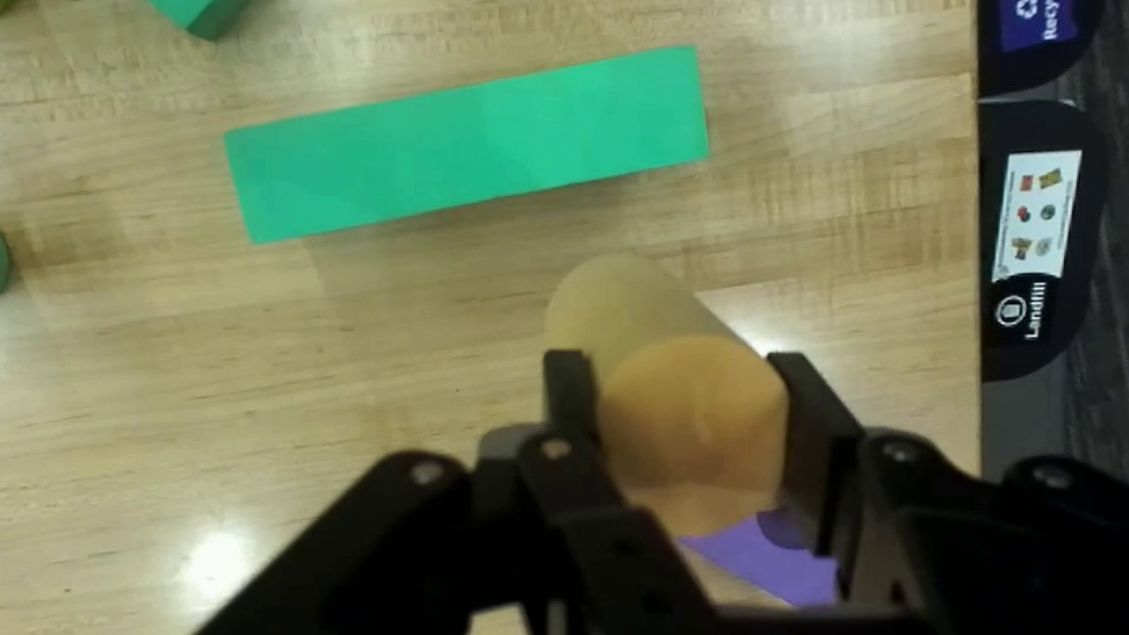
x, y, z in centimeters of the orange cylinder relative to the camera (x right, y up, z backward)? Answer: 3.0, -2.2, -15.0
